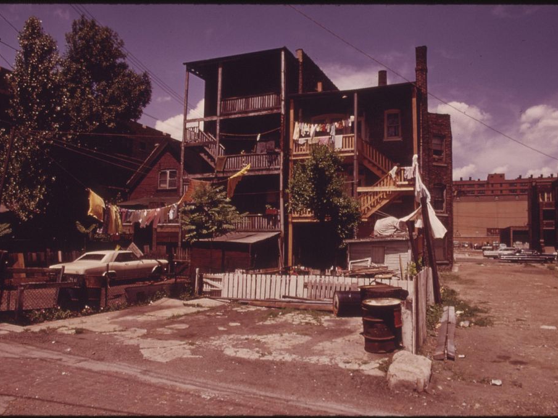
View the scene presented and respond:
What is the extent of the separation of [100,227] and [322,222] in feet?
55.3

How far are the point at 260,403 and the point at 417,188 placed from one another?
30.5 feet

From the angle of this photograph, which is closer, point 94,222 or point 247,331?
point 247,331

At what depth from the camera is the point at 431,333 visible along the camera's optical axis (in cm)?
971

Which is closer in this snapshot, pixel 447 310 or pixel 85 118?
pixel 447 310

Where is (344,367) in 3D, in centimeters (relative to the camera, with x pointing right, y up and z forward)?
(123, -301, 711)

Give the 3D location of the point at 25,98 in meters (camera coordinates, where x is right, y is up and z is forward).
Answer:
(-16.15, 7.03, 23.85)

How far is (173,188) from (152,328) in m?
19.7

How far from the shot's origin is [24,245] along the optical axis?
23.3 meters

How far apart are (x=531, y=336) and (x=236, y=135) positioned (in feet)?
64.5

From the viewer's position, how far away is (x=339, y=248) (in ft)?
66.3

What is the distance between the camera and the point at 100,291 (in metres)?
12.8

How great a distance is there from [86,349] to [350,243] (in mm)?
14247

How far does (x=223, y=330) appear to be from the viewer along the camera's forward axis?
10.1 metres

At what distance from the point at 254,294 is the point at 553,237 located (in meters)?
56.8

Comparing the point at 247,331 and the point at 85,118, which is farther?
the point at 85,118

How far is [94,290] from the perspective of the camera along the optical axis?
12.8m

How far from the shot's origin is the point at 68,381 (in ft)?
20.3

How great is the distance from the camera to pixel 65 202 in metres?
25.4

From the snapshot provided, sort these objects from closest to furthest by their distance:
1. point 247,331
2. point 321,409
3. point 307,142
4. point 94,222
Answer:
1. point 321,409
2. point 247,331
3. point 307,142
4. point 94,222

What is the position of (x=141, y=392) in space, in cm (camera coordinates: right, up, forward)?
(-212, -283, 577)

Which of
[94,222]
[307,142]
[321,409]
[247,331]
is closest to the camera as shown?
[321,409]

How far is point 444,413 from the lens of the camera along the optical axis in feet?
17.0
